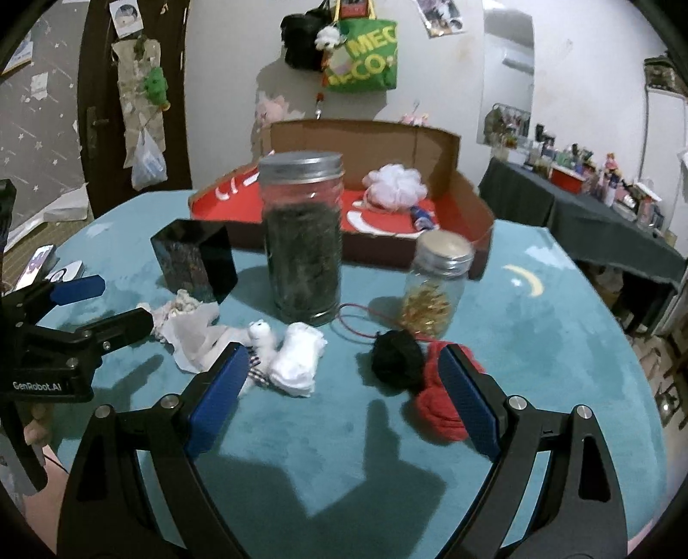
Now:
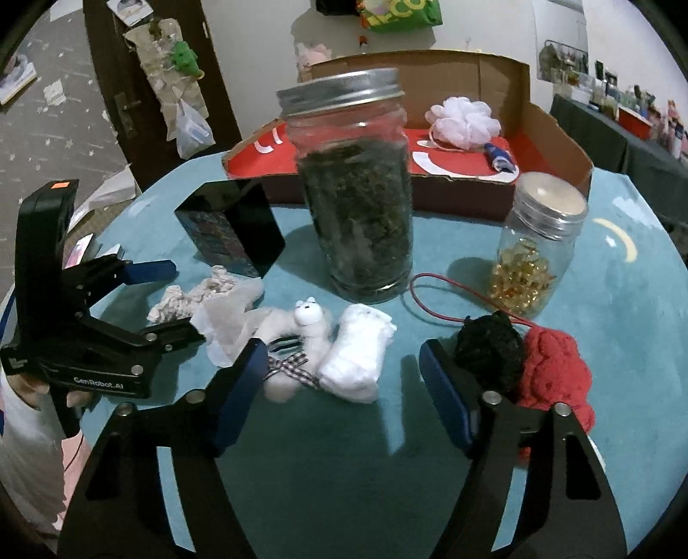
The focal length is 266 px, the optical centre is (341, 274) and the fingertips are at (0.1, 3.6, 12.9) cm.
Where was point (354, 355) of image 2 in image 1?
[297, 357]
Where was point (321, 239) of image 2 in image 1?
[272, 275]
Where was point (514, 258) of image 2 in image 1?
[420, 293]
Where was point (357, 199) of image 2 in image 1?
[302, 245]
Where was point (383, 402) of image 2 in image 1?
[318, 395]
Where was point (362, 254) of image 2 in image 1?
[302, 287]
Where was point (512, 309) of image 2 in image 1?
[419, 331]
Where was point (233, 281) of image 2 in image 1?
[194, 304]
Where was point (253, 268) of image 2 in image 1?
[212, 295]
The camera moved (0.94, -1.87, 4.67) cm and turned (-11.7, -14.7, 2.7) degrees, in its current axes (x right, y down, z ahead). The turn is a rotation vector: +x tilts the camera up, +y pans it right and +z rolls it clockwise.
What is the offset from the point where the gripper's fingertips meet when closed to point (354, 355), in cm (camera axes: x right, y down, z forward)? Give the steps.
Match in image 1: (297, 357)
Lens distortion: small
With the camera's turn undone = (297, 357) rotated by (11.7, 14.7, -2.7) degrees = (369, 300)
Parallax in y = 300 - 355 = -55 px
Pixels from centre = 300 - 274 = 26 px
Depth = (focal length * move down - pixels from centre * move ahead) / parallax = (266 * (-1.87) - 26 * 4.67) / (-55) = (-497.42 - 121.42) / (-55) = -618.84 / (-55) = 11.3 cm
Right of the camera = (x - centre x) * depth / focal length = (354 - 341) * 11.3 / 266 = 0.6 cm
Down from the camera = (y - centre y) * depth / focal length = (355 - 274) * 11.3 / 266 = 3.4 cm
From the fingertips = (right, down, depth) - fingertips = (0.6, 3.4, 11.3) - (0.1, 3.6, 12.9) = (0.5, -0.2, -1.6) cm
Between the fingers? yes
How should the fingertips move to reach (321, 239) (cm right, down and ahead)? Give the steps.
Match in image 1: (272, 275)
Lens distortion: too large to triangulate
Depth ~ 14.2 cm
Right of the camera = (x - centre x) * depth / focal length = (321 - 341) * 14.2 / 266 = -1.1 cm
Down from the camera = (y - centre y) * depth / focal length = (239 - 274) * 14.2 / 266 = -1.9 cm
From the fingertips = (right, down, depth) - fingertips = (-1.1, -1.9, 14.2) - (0.1, 3.6, 12.9) = (-1.2, -5.5, 1.3) cm
Between the fingers? no
